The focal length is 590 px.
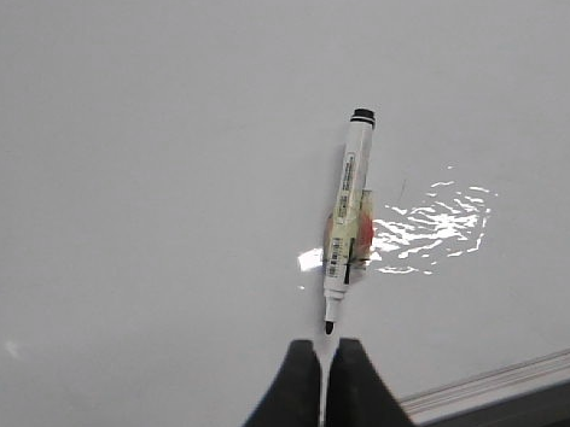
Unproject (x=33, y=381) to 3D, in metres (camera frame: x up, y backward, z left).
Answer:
(-0.098, -0.359, 0.145)

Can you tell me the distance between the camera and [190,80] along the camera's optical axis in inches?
15.29

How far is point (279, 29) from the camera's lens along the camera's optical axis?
0.395 meters

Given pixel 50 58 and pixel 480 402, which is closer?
pixel 480 402

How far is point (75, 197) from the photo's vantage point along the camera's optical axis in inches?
14.79

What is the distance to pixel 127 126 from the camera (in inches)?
15.08

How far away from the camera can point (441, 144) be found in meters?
0.387

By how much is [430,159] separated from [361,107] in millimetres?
57

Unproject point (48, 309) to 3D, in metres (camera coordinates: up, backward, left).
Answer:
(-0.057, -0.365, 0.139)

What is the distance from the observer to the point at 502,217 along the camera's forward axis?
381 mm

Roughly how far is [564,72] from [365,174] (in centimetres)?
16.0

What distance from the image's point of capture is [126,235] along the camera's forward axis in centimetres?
37.3

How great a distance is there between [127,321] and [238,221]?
0.089m

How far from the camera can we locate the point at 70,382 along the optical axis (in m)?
0.359

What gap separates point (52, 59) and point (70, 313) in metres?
0.159

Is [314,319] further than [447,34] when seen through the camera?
No

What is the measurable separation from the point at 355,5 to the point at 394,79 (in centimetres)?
5.6

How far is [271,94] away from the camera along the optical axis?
0.388 metres

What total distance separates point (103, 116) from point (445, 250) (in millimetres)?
232

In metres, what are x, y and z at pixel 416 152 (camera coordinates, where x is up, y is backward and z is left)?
(0.040, -0.385, -0.086)
